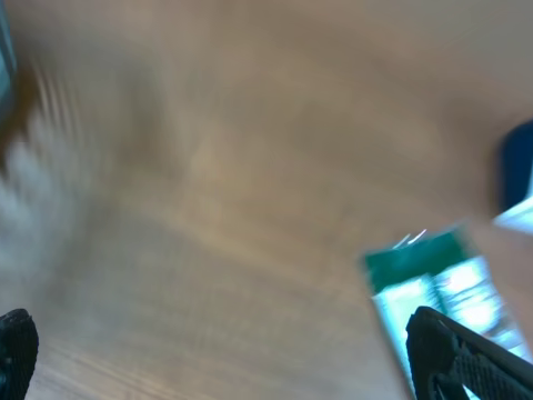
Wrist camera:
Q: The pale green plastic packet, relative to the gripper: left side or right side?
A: For alignment with the pale green plastic packet, the direction of travel is right.
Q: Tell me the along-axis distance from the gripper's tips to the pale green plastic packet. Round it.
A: For the fingertips to be even with the pale green plastic packet, the arm must advance 23 cm.
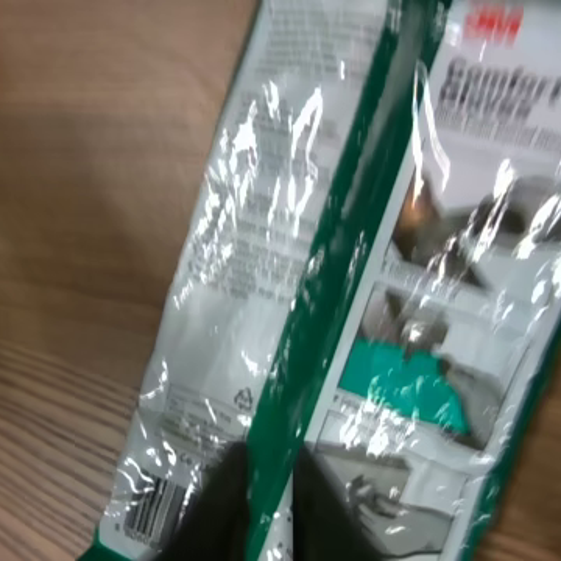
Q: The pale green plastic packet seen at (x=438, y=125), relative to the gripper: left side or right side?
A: For alignment with the pale green plastic packet, the direction of travel is right.
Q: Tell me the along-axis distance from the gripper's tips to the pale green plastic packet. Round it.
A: For the fingertips to be even with the pale green plastic packet, the arm must advance 11 cm.
